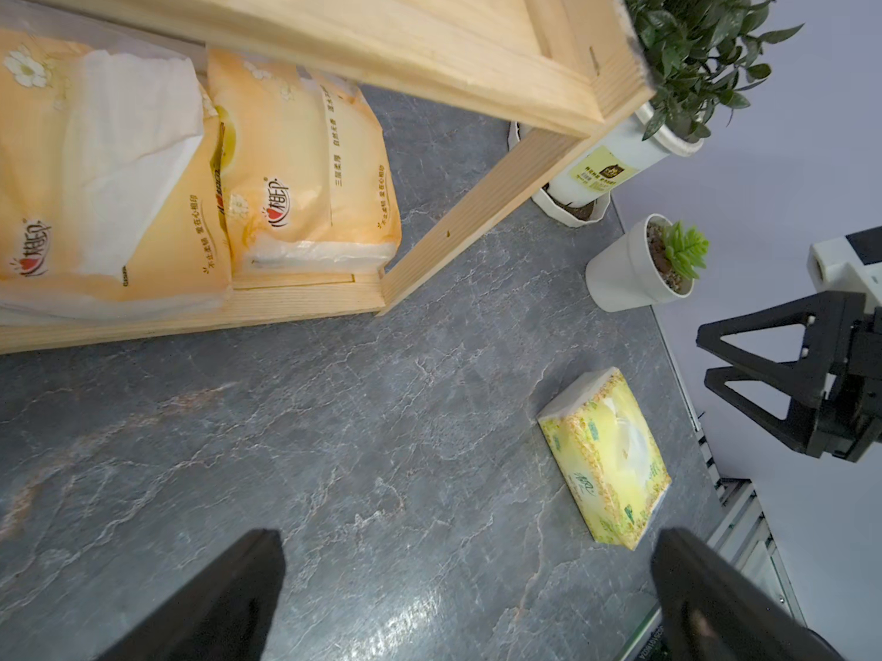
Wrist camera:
Input: Which is closest to the pincers, the pale yellow-green tissue pack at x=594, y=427 or the small pot at x=626, y=282?
[1] the pale yellow-green tissue pack [2] the small pot
Output: 1
